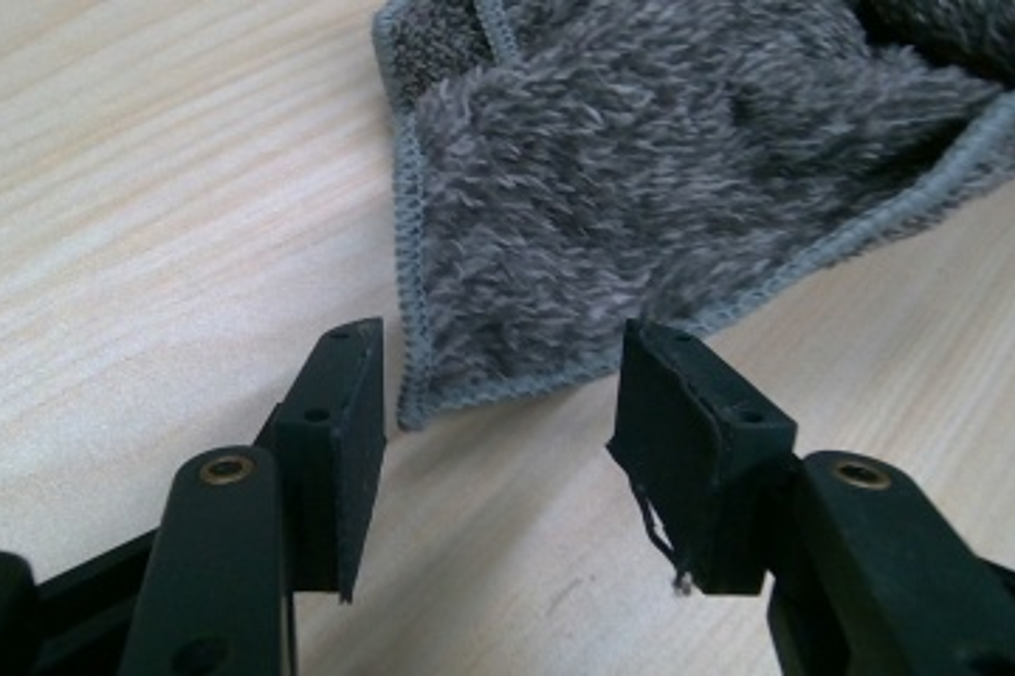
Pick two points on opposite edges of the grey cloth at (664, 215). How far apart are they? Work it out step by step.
True span ~ 10.3 cm
Edges: (396, 215), (945, 215)
Span in pixels = 945 - 396 = 549 px
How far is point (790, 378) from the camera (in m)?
0.151
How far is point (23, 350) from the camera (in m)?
0.116
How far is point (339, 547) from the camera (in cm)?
7.3
